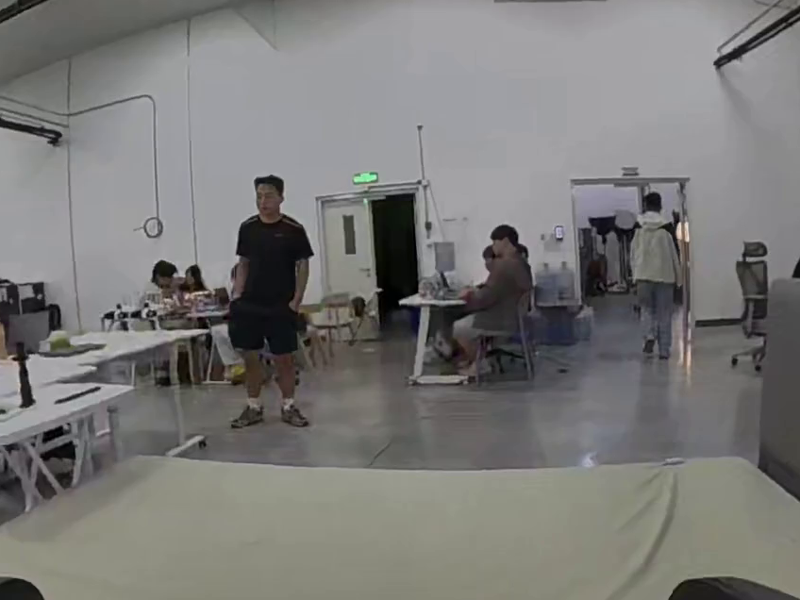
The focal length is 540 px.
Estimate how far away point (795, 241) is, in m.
5.973
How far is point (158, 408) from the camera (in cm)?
446.0
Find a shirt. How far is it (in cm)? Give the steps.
Location: (271, 248)
Edges: (275, 222), (275, 307)
Size in the image = 307 − 222 = 85 px
Physical size ≈ 57.8 cm
Distance from the camera = focal length × physical size / size in the image = 540 × 57.8 / 85 = 367.2 cm
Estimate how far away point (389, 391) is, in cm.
461.5
